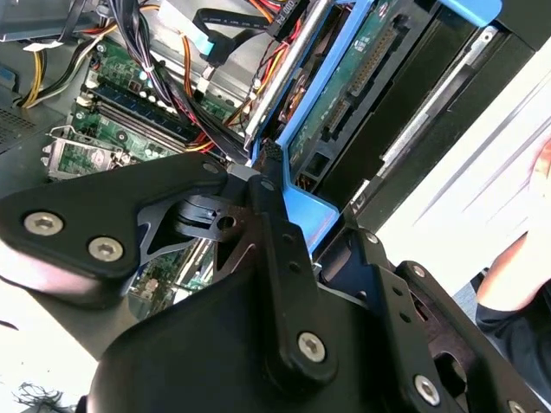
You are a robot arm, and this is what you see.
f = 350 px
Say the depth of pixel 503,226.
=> 43.6 centimetres
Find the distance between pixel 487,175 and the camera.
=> 39.9 centimetres
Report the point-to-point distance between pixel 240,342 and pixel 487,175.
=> 42.5 centimetres
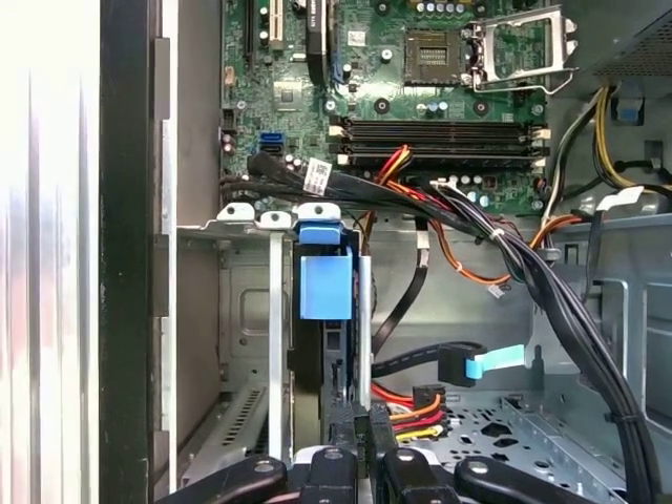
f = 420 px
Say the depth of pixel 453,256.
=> 30.3 centimetres
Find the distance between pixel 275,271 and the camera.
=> 17.4 centimetres
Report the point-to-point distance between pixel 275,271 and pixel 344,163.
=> 14.0 centimetres
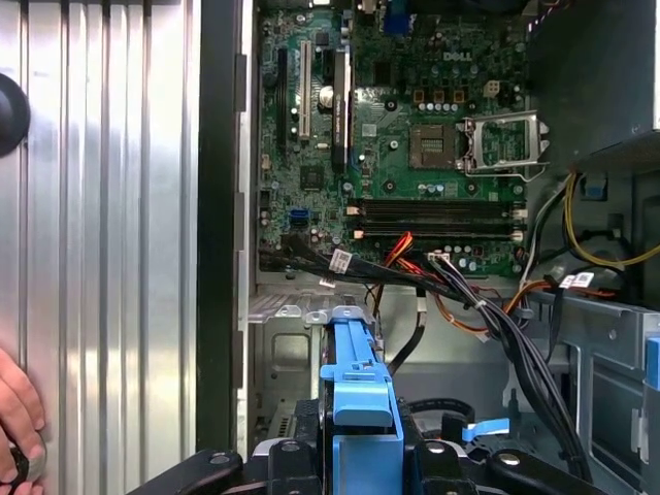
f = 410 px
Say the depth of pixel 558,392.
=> 27.7 centimetres
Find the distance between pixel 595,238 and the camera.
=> 38.3 centimetres
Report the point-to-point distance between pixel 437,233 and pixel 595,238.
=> 15.5 centimetres
